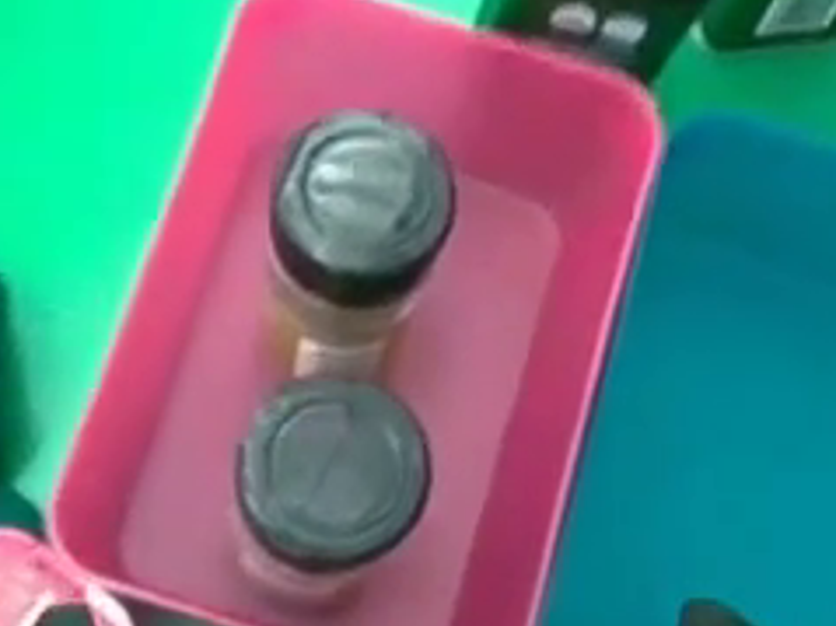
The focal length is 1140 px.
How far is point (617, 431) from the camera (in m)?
0.371
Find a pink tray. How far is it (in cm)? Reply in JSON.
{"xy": [543, 124], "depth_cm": 35.0}
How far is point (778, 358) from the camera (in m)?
0.379
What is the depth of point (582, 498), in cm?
36.5
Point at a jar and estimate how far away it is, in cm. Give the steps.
Position in the image: (365, 180)
Edges: (274, 244), (442, 244)
Size in pixels = 442 - 274 = 168 px
Physical size ≈ 4.0 cm
Depth = focal length · physical size / size in pixels = 1140 · 4.0 / 168 = 27.1 cm
